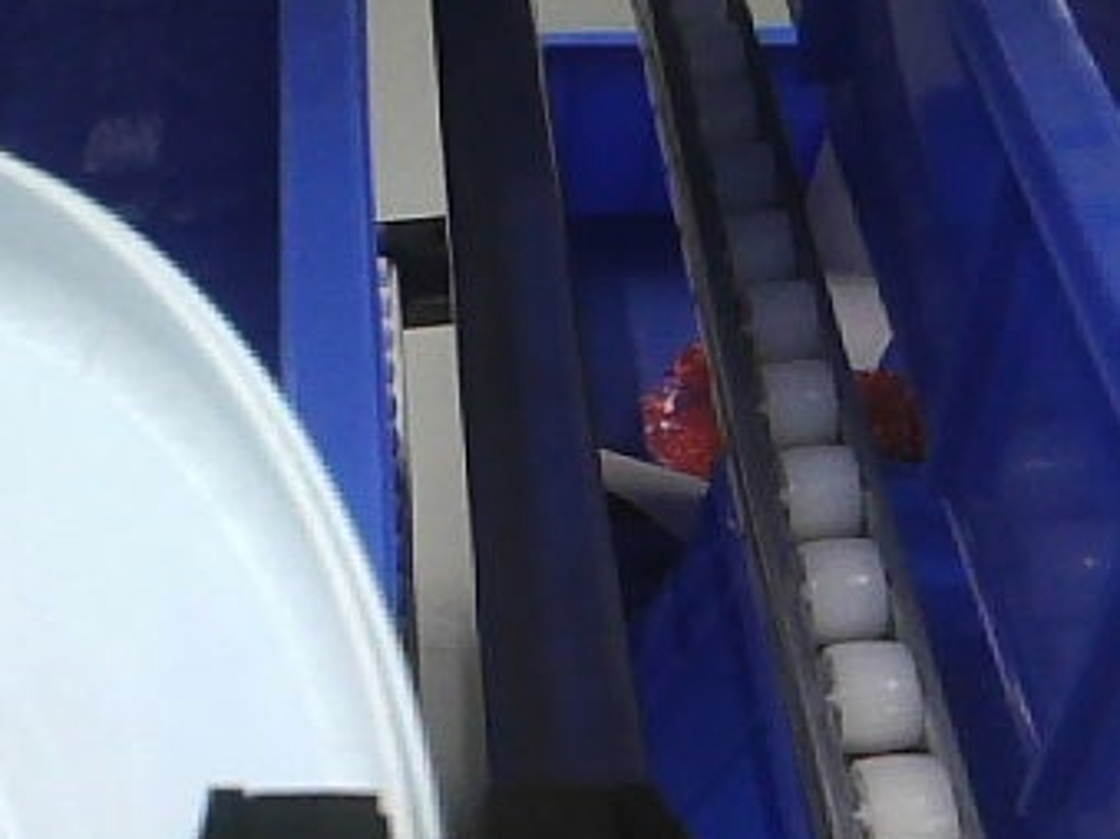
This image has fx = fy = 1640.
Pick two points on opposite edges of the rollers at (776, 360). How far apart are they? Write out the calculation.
Physical span ≈ 4.0 cm
Edges: (718, 377), (842, 343)
Span in pixels = √((842 - 718)² + (377 - 343)²) = 129 px
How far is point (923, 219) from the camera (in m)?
0.46
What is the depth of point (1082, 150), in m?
0.32
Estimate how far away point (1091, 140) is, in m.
0.32
